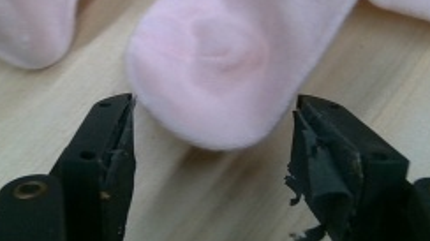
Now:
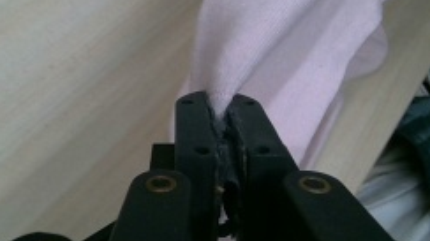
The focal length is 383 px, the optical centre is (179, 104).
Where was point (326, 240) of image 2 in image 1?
on the gripper
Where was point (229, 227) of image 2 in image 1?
on the gripper
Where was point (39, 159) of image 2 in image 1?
hidden
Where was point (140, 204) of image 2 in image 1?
on the gripper
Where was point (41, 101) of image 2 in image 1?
hidden
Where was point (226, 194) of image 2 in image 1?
on the gripper
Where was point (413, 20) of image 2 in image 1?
out of view
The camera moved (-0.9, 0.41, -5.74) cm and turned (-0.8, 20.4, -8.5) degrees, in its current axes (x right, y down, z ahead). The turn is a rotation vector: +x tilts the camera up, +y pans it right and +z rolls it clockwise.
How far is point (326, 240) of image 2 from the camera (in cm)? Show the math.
Same point in image 1: it moves with the camera, so can't triangulate
Estimated depth ≈ 5.7 cm
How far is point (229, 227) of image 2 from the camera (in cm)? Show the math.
Same point in image 1: it moves with the camera, so can't triangulate
Estimated depth ≈ 8.4 cm
